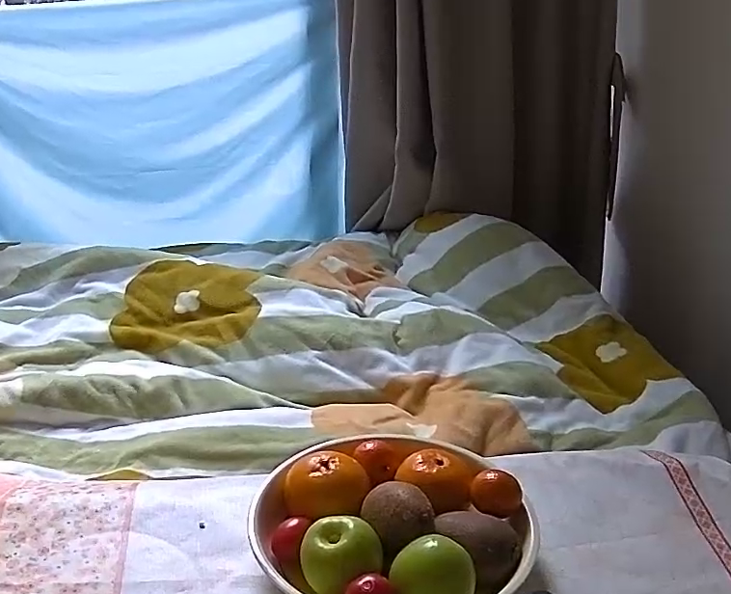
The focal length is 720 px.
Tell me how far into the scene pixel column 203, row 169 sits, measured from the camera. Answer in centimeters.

170.8

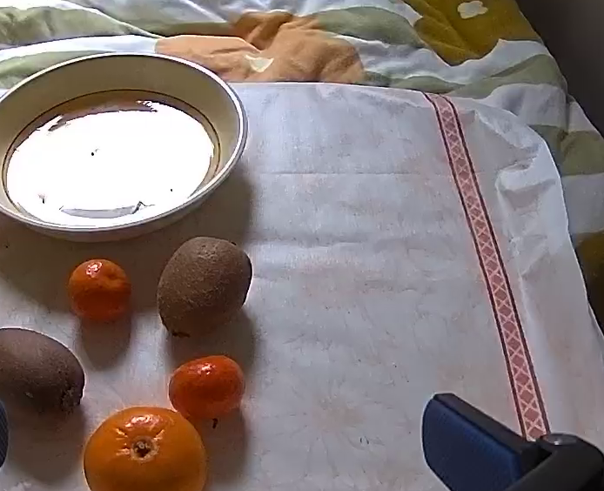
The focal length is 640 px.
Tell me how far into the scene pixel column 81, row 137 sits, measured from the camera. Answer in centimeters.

48.0

